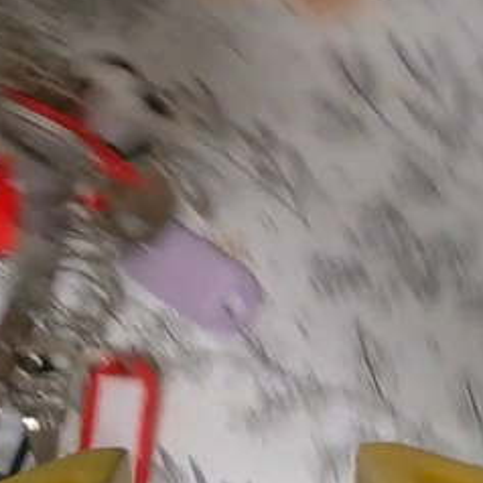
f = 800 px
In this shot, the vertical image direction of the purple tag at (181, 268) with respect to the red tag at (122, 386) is up.
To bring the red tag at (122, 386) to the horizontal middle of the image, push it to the right.
